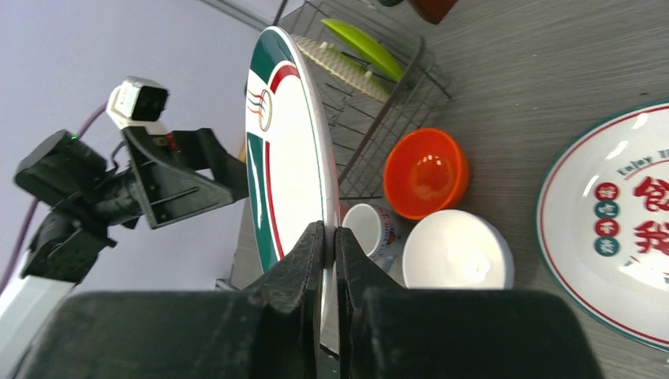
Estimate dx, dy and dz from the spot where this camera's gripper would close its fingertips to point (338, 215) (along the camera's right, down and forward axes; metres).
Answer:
(0.004, -0.007, -0.013)

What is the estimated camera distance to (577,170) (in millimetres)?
324

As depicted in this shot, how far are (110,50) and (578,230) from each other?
916mm

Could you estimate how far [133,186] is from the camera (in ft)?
1.15

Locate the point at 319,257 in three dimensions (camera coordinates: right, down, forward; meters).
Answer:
(-0.005, 0.020, 0.103)

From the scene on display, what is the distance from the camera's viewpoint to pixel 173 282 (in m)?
0.87

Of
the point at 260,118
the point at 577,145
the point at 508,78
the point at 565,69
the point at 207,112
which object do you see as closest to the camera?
the point at 260,118

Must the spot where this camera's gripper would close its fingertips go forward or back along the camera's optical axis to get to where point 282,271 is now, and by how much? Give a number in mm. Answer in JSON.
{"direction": "back", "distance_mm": 61}

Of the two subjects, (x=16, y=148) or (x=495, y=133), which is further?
(x=16, y=148)

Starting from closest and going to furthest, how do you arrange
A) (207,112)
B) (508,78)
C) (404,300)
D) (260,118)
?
(404,300) → (260,118) → (508,78) → (207,112)

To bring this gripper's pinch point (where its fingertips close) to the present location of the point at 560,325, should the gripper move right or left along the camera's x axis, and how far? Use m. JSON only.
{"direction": "right", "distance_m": 0.025}

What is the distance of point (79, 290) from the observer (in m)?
0.74

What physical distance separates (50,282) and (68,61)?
54.2 centimetres

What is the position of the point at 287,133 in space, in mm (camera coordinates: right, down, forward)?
(-34, -40, 239)

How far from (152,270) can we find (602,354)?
2.869ft

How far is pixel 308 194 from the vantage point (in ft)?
0.73

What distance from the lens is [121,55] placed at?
0.76 metres

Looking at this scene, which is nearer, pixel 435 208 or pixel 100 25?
pixel 435 208

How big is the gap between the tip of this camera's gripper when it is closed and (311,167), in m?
0.07

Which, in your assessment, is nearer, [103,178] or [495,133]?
[103,178]

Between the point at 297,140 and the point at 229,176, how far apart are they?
207mm

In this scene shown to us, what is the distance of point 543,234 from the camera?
332mm

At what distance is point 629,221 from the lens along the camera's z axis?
295 millimetres

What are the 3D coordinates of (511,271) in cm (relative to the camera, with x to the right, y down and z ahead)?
(16.6, 7.6, 32.2)

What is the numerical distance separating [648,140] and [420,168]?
0.728 ft

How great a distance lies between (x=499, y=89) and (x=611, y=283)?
0.24m

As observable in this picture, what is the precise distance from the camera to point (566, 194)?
1.078ft
